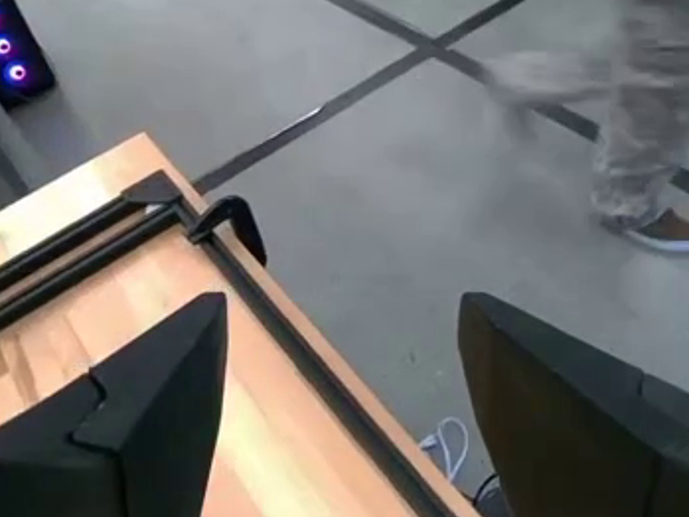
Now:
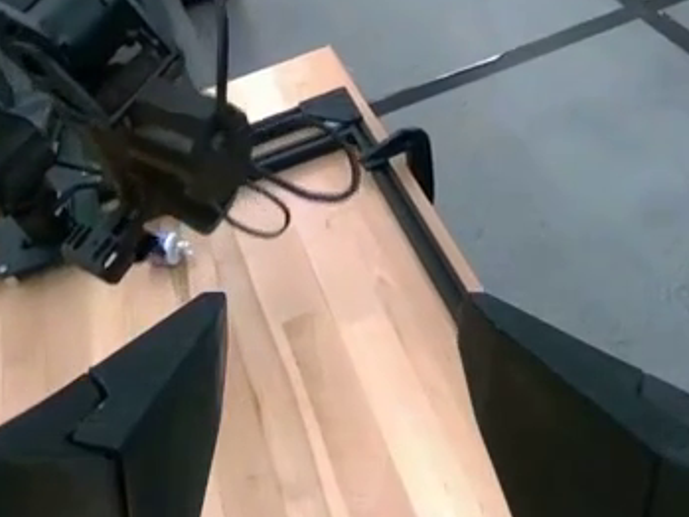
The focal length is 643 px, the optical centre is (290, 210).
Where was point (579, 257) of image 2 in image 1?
[426, 278]
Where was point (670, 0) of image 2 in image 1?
[453, 37]
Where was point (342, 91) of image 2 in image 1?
[160, 174]
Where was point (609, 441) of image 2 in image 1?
on the gripper
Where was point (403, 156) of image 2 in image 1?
[227, 225]
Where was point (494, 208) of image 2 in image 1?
[343, 249]
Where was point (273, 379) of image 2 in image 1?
hidden
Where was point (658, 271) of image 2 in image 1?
[494, 275]
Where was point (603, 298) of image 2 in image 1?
[453, 311]
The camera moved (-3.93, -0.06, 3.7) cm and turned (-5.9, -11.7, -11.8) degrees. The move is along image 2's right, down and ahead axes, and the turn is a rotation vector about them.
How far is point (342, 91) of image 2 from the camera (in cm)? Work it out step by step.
In image 1: (160, 174)
Lens distortion: small
With the camera's turn undone = (160, 174) rotated by (5.9, 11.7, 11.8) degrees = (308, 96)
Disparity in x = 308 - 342 = -34 px
Pixels from centre = 308 - 290 = 18 px
Depth = (focal length * move right - pixels from centre * move ahead) / disparity = (643 * (-3.93) - 18 * 3.7) / (-34) = (-2526.99 - 66.6) / (-34) = -2593.59 / (-34) = 76.3 cm
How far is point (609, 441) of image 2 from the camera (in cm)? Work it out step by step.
In image 1: it moves with the camera, so can't triangulate
Depth: about 6.5 cm
